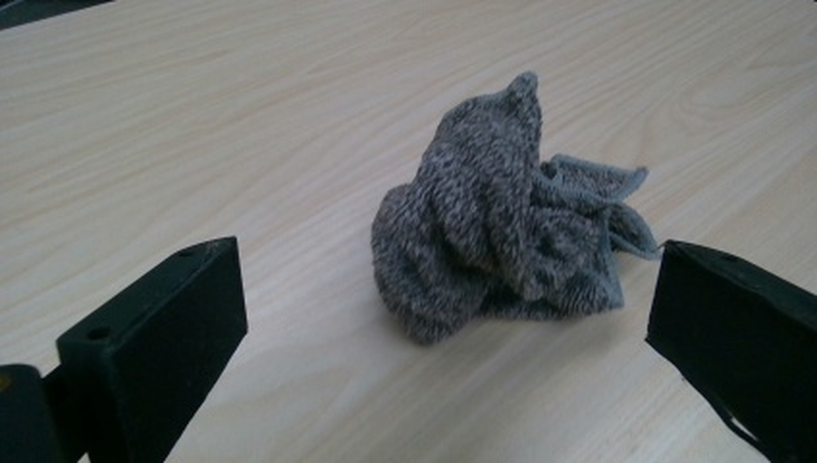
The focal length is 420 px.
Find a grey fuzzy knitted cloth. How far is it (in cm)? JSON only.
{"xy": [500, 232], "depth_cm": 14.4}
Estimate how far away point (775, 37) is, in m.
0.338
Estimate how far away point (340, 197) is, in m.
0.234
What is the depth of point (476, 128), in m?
0.152
